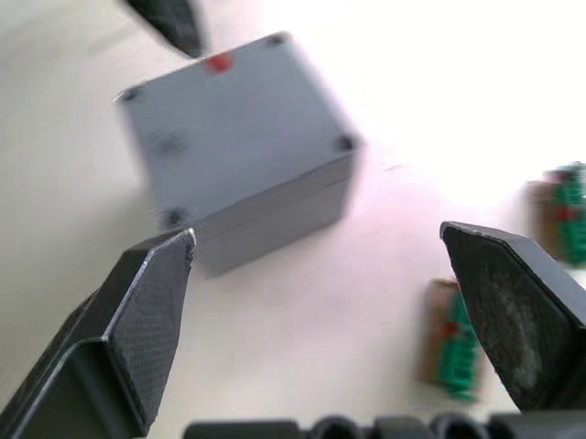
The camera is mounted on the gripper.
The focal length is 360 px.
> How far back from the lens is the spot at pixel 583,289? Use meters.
0.063 m
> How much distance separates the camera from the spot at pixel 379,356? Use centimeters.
14.5 cm
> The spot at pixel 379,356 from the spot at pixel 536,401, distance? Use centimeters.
8.3 cm
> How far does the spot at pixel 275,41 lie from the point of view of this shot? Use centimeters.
15.2 cm
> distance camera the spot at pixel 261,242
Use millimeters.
155 mm
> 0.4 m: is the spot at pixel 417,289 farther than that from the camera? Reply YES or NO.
NO
